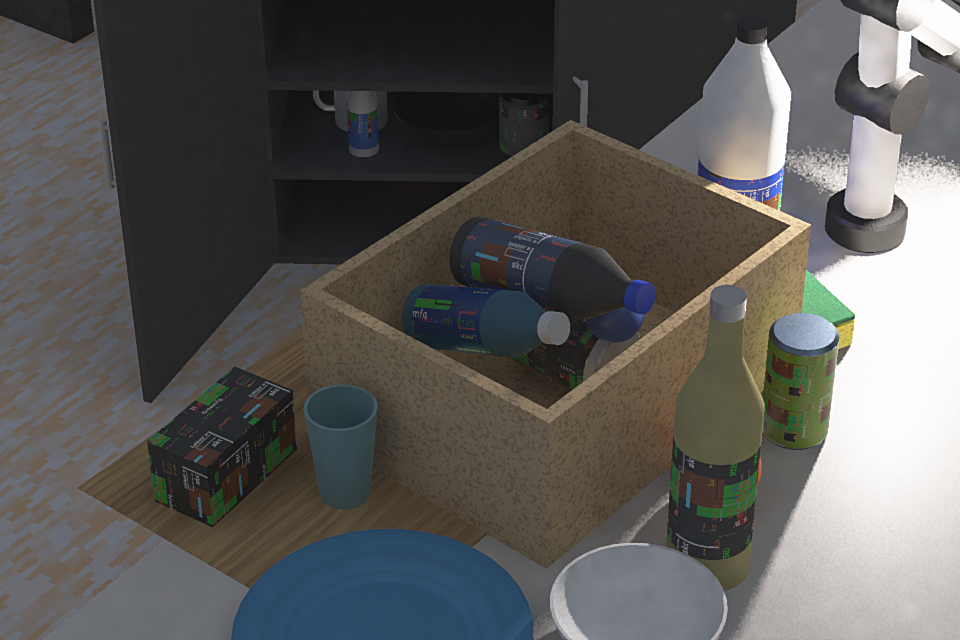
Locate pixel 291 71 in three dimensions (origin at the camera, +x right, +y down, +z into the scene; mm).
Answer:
(-306, -404, 3491)

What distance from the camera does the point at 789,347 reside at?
2009 millimetres

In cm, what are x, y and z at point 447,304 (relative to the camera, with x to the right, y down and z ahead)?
(-3.1, -1.5, 203.4)

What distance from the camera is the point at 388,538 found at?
1.953 metres

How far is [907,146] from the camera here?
2.520 m

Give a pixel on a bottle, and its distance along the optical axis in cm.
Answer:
(717, 449), 182.0 cm

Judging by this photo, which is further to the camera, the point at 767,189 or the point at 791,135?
the point at 791,135

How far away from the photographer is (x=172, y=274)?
3.332 m

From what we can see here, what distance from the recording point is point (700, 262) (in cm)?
219.1

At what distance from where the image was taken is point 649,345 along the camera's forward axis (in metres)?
1.930

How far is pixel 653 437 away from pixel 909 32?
0.532 m

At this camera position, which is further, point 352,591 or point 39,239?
point 39,239

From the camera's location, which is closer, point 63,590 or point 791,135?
point 791,135

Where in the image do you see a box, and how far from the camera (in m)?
(222, 446), 1.966 m

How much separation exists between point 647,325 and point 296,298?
1.447 metres

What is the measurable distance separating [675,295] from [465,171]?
4.474 feet

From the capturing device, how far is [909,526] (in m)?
1.989

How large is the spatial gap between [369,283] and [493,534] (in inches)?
10.77

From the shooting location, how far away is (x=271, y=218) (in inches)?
142.50
